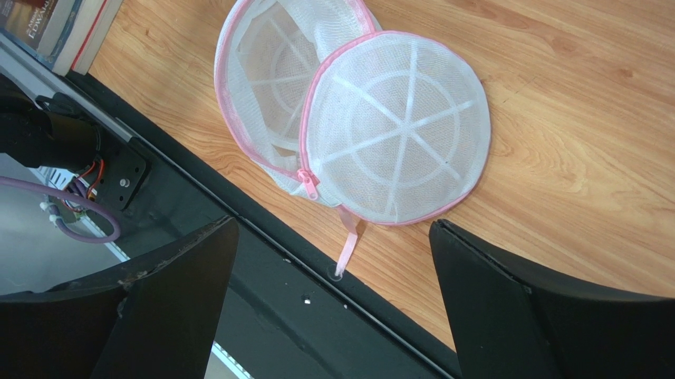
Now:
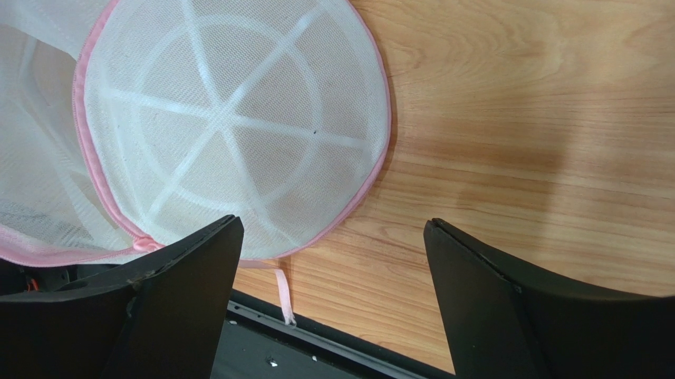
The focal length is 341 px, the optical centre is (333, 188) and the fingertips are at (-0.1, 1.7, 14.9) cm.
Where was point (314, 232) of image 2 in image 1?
[409, 218]
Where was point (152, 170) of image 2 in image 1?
[345, 134]
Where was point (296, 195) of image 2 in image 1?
[416, 191]
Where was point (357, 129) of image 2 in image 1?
[463, 172]
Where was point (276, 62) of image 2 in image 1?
[446, 116]
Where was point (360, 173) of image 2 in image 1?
[450, 197]
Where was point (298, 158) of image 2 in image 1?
[429, 171]
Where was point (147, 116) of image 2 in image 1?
[363, 106]
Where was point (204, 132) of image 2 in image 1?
[392, 131]
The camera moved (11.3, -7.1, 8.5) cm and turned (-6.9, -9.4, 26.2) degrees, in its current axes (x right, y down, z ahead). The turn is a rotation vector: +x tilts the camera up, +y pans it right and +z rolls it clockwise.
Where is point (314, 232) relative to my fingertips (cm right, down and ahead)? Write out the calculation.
In image 1: (409, 218)
Lens distortion: small
Corrected for the turn = (409, 218) rotated by (6.9, 9.4, -26.2) degrees = (465, 127)
Parallax in x = 465 - 314 = 151 px
Pixels from centre = 465 - 333 = 132 px
Depth = (focal length * move right - pixels from centre * move ahead) / parallax = (341 * 11.3 - 132 * 8.5) / 151 = (3853.3 - 1122) / 151 = 2731.3 / 151 = 18.1 cm
Right of the camera = (x - centre x) * depth / focal length = (314 - 333) * 18.1 / 341 = -1.0 cm
Down from the camera = (y - centre y) * depth / focal length = (232 - 188) * 18.1 / 341 = 2.3 cm
From the fingertips = (right, down, depth) - fingertips = (-1.0, 2.3, 18.1) - (-0.1, 1.7, 14.9) = (-0.9, 0.6, 3.2) cm
Between the fingers? no
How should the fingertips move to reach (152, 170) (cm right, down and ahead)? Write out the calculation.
In image 1: (345, 134)
Lens distortion: small
Corrected for the turn = (345, 134) rotated by (6.9, 9.4, -26.2) degrees = (365, 79)
Parallax in x = 365 - 152 = 213 px
Pixels from centre = 365 - 333 = 32 px
Depth = (focal length * move right - pixels from centre * move ahead) / parallax = (341 * 11.3 - 32 * 8.5) / 213 = (3853.3 - 272) / 213 = 3581.3 / 213 = 16.8 cm
Right of the camera = (x - centre x) * depth / focal length = (152 - 333) * 16.8 / 341 = -8.9 cm
Down from the camera = (y - centre y) * depth / focal length = (170 - 188) * 16.8 / 341 = -0.9 cm
From the fingertips = (right, down, depth) - fingertips = (-8.9, -0.9, 16.8) - (-0.1, 1.7, 14.9) = (-8.8, -2.6, 1.9) cm
Between the fingers? no
